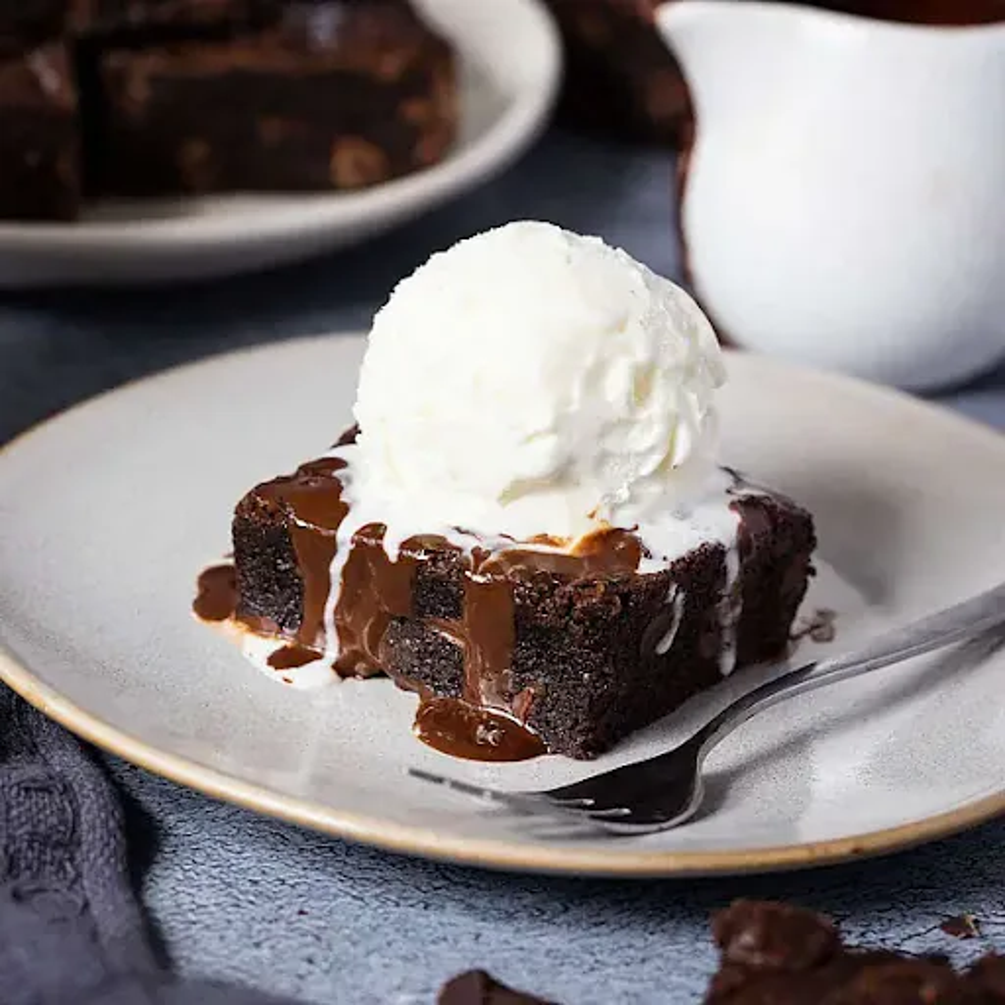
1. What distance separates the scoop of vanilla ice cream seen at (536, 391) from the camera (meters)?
about 0.443 meters
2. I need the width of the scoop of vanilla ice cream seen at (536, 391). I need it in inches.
about 2.2 inches
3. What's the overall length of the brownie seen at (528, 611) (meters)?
about 0.084 meters
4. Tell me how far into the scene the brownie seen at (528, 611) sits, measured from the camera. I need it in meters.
about 0.439 meters
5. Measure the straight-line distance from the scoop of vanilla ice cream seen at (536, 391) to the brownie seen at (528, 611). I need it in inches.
about 1.3 inches
